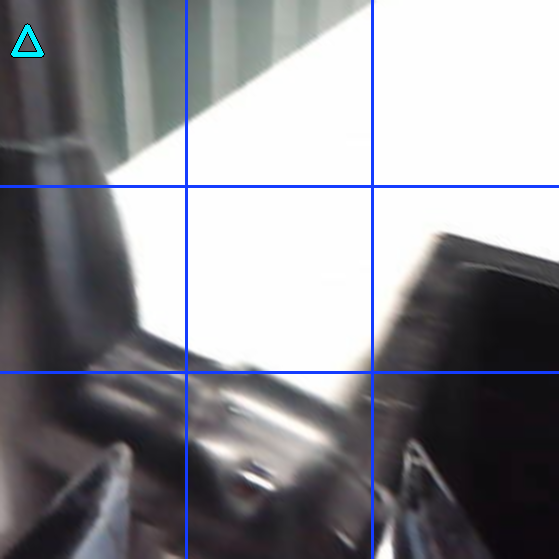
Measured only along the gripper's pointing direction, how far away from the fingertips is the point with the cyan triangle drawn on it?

about 7 cm

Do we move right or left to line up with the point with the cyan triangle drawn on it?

left

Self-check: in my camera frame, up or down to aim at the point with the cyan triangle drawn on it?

up

